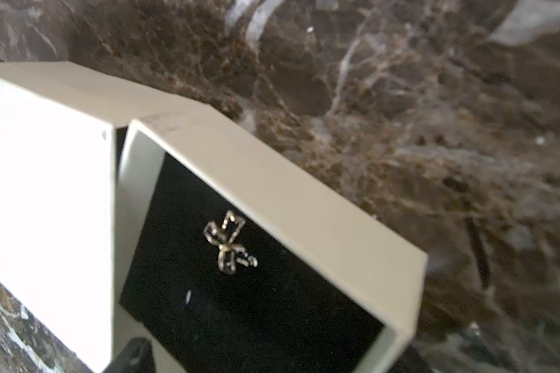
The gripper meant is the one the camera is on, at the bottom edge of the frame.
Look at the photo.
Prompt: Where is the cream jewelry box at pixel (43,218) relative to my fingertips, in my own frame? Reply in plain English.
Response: To get to the cream jewelry box at pixel (43,218): 7.2 cm to the left, 1.6 cm up and 3.2 cm forward.

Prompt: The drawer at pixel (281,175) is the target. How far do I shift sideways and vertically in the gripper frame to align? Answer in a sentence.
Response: The sideways and vertical offset from the gripper's axis to the drawer at pixel (281,175) is 0.4 cm to the right and 3.7 cm up.

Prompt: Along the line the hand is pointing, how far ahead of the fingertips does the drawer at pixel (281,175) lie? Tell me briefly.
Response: About 2.4 cm along the axis.

